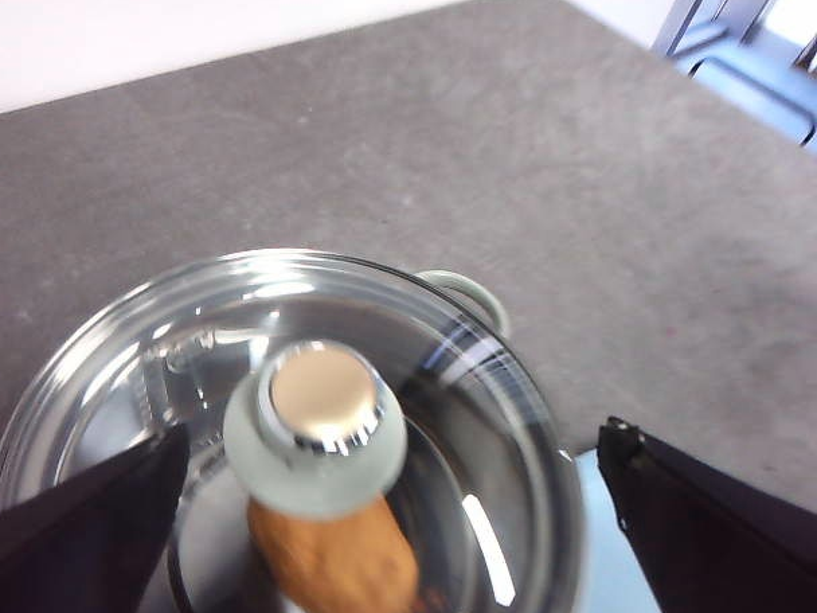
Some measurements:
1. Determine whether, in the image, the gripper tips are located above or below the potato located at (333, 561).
above
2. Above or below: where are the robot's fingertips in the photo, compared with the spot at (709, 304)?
below
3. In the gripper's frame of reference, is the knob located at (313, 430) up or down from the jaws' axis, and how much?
43 mm down
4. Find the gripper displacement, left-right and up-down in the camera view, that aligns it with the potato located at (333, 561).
28 mm to the left and 129 mm down
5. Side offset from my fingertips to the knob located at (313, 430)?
30 mm to the left
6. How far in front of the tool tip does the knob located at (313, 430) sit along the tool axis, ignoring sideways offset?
76 mm
